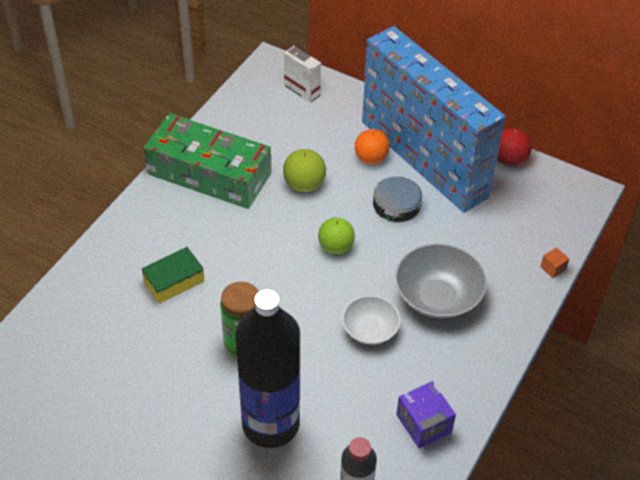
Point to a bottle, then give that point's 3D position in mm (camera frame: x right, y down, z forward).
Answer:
(358, 461), at (53, 305, 1526)

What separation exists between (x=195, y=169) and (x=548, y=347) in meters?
1.15

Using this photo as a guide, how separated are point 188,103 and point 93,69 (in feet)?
1.06

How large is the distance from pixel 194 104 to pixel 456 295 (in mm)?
1566

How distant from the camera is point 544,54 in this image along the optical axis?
214.5 cm

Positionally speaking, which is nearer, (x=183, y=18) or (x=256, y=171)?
(x=256, y=171)

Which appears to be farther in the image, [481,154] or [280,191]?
[280,191]

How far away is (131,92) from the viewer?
3.22 metres

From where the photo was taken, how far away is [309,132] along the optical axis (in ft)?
6.76

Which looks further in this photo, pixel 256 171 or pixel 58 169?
pixel 58 169

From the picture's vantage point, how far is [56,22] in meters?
3.41

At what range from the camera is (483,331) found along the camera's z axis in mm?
1781

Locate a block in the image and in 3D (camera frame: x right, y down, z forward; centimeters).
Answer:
(554, 262), at (38.8, 3.7, 183.4)

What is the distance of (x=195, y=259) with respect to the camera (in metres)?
1.82

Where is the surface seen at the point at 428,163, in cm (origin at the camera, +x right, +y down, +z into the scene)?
(19.2, -13.5, 195.6)

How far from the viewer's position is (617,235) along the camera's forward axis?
237.8cm

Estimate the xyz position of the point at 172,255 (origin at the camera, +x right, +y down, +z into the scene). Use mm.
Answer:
(-243, 25, 1822)

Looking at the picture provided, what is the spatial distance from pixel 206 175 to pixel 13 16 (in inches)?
62.15

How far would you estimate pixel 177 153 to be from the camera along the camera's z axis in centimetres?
192.3
